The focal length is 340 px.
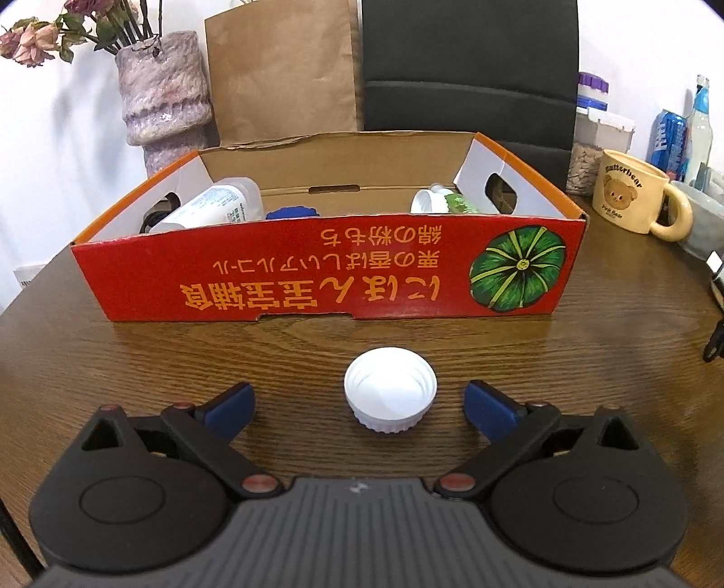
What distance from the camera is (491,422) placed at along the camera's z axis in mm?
112

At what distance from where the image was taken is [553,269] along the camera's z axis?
0.569 feet

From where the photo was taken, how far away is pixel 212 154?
0.345m

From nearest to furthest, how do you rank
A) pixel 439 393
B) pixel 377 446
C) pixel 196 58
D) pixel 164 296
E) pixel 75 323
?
pixel 377 446
pixel 439 393
pixel 164 296
pixel 75 323
pixel 196 58

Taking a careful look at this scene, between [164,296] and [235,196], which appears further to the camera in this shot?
[235,196]

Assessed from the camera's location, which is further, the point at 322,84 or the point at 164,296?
the point at 322,84

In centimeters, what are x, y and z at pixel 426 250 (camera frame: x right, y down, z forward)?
(3.4, -2.6, 16.8)

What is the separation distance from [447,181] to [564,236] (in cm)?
23.2

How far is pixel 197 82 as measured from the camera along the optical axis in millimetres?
347

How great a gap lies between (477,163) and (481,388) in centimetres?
26.8

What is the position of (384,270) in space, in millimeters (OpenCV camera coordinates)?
(13, -16, 177)

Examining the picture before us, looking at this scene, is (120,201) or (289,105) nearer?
(120,201)

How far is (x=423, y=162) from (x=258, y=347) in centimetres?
27.7

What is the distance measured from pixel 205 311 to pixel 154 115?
1.064 feet

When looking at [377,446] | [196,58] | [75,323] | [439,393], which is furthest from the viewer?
[196,58]

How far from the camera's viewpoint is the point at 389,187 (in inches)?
14.67

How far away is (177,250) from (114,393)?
9.8 cm

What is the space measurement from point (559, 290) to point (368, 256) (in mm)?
121

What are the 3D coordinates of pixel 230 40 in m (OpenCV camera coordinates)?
(-0.175, -0.353, 0.328)

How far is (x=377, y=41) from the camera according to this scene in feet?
0.930

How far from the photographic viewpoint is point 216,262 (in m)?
0.173

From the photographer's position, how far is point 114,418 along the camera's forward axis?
0.074 m

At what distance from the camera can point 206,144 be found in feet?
1.382
